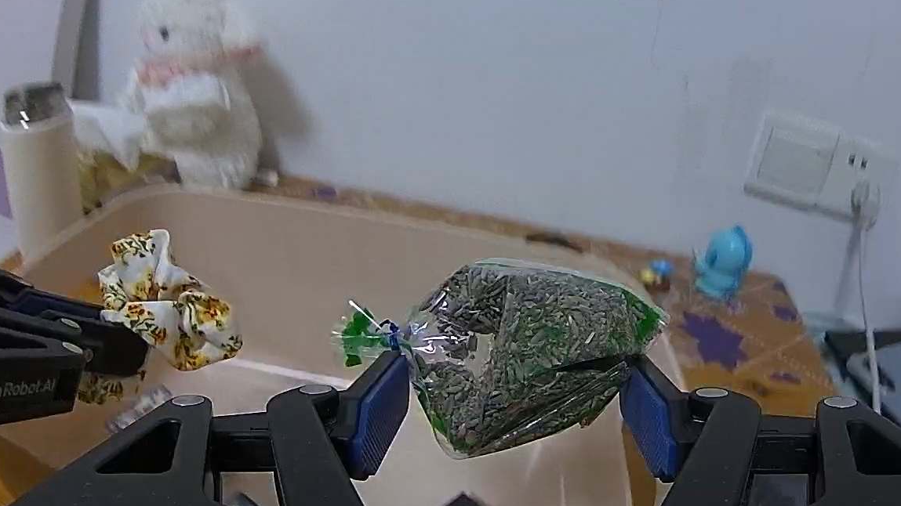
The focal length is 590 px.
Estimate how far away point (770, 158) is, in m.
0.567
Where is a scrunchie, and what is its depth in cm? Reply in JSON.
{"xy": [167, 309], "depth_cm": 19.3}
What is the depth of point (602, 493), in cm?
26.9
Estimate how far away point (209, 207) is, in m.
0.309
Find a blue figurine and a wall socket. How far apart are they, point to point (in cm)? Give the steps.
Blue figurine: pixel (728, 262), depth ≈ 52.8 cm
Wall socket: pixel (818, 160), depth ≈ 56.0 cm
Offset across the image ≈ 15.9 cm
Depth offset = 56.0 - 52.8 = 3.2 cm
Total distance = √(offset across the image² + depth offset²) = √(15.9² + 3.2²) = 16.2 cm
